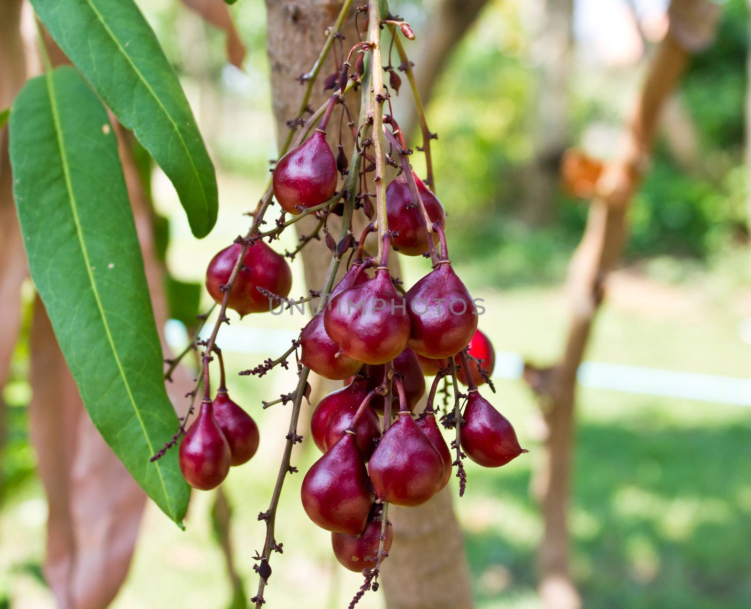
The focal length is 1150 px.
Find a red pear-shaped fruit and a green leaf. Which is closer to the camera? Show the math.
Red pear-shaped fruit: pixel (324, 343), depth ≈ 29.1 cm
Green leaf: pixel (92, 273), depth ≈ 35.7 cm
Compare the depths: 29.1 < 35.7
Closer: red pear-shaped fruit
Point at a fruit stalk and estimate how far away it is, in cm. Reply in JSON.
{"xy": [260, 218], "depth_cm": 31.4}
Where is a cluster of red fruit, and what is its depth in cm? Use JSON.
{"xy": [364, 367], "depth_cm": 30.5}
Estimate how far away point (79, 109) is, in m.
0.389
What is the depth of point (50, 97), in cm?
39.2
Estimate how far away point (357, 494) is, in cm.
29.0
